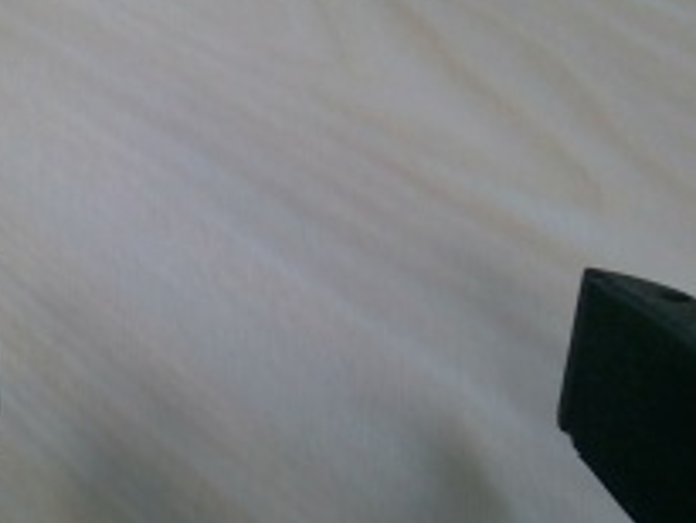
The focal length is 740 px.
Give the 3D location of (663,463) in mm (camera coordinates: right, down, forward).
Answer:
(32, 21, 85)

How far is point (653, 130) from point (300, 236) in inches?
3.08

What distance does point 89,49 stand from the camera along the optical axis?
0.493 ft

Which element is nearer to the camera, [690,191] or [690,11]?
[690,191]

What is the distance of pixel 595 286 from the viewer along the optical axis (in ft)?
0.31

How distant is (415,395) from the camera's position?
12.9 centimetres

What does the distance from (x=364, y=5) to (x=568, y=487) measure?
0.11 meters

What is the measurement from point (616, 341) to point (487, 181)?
6.5 cm

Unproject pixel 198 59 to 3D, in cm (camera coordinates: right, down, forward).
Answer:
(-3.2, -4.3, 15.4)

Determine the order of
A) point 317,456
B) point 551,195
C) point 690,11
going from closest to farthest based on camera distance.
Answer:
point 317,456 < point 551,195 < point 690,11

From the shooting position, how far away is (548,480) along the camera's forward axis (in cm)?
12.7

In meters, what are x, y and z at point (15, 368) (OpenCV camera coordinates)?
(-0.056, 0.018, 0.117)

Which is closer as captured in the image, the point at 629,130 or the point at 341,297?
the point at 341,297

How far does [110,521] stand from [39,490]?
0.041ft

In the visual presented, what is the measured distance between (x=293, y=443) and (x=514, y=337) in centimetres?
4.4

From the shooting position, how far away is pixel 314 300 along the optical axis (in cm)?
13.3

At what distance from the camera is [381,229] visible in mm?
142

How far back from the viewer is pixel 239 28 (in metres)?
0.16

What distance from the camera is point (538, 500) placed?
0.12 meters

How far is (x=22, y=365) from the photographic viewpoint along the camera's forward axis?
0.12m

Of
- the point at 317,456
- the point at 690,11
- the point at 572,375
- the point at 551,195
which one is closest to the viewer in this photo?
the point at 572,375

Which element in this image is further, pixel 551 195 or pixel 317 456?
pixel 551 195

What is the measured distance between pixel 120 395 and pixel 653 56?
13.5cm
